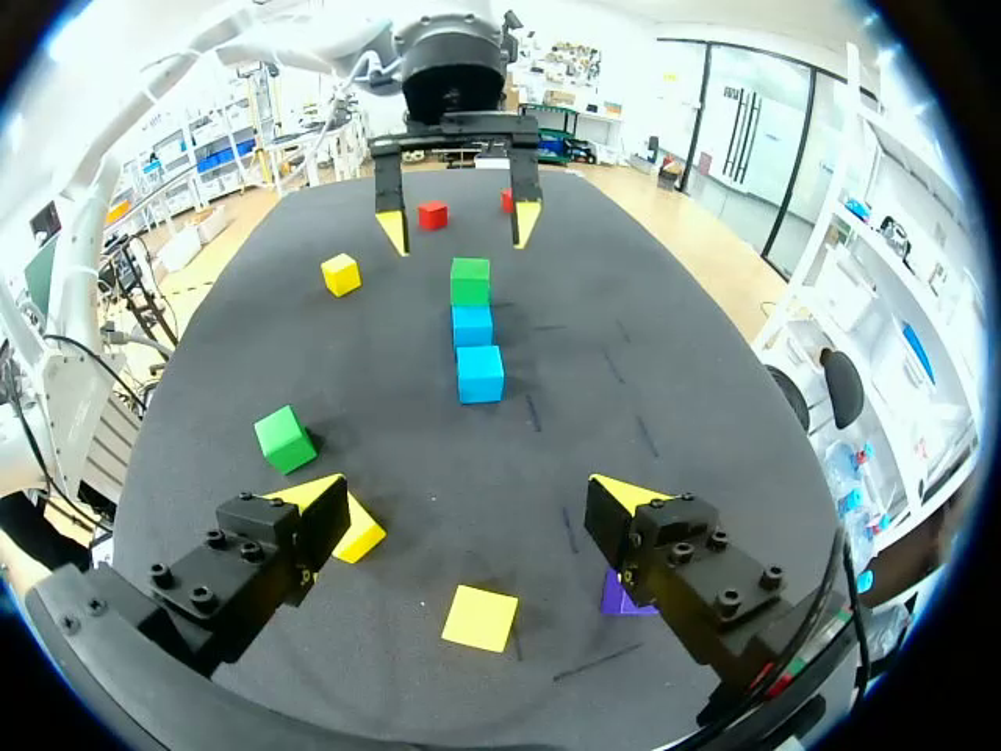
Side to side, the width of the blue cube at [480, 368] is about 0.030 m.
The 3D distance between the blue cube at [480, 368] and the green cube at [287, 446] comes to 0.140 m.
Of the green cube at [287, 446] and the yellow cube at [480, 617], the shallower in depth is the yellow cube.
